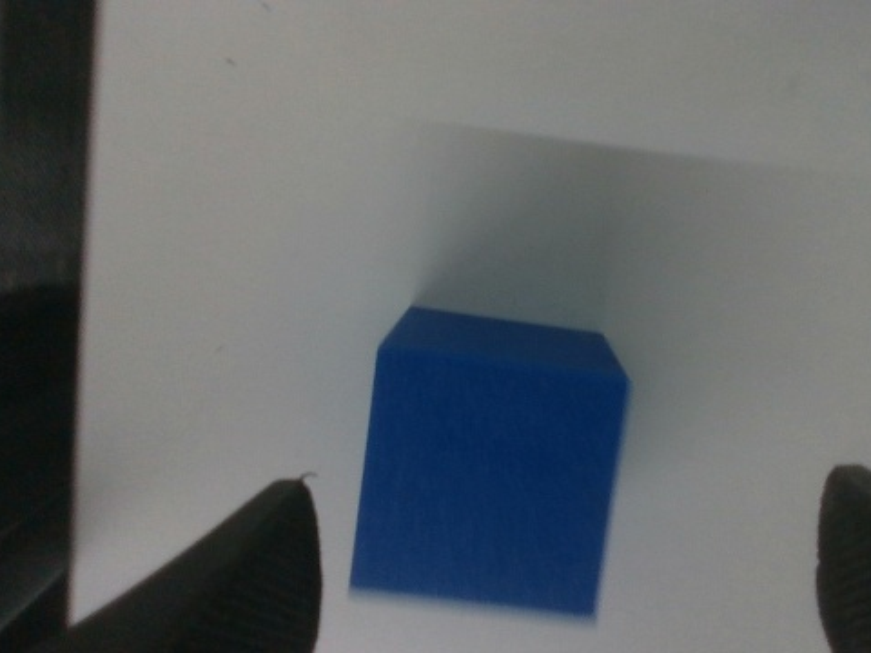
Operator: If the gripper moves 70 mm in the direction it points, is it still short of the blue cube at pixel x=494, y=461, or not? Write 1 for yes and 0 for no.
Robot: 0
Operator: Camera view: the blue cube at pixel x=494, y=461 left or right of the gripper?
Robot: My answer: left.
